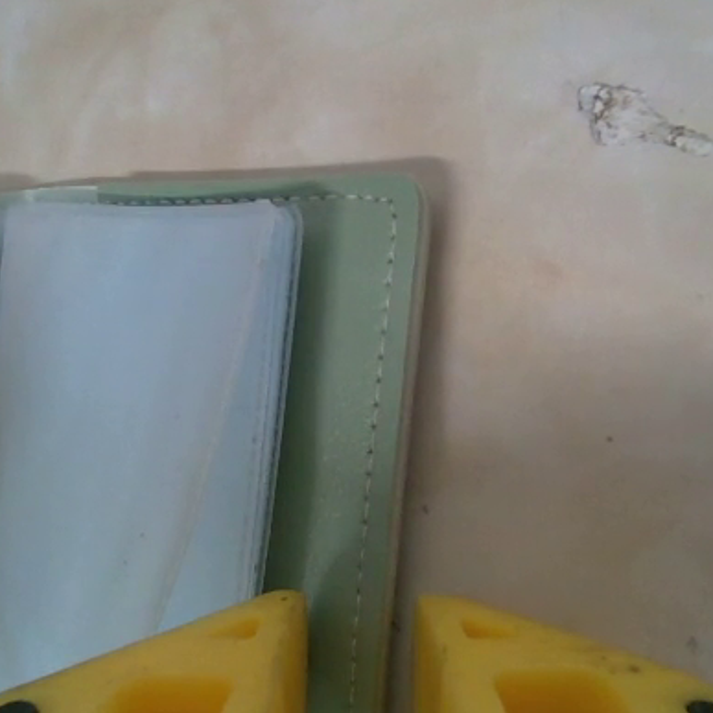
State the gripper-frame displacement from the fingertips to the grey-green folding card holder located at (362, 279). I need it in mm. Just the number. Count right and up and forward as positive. (+0, +40, +20)
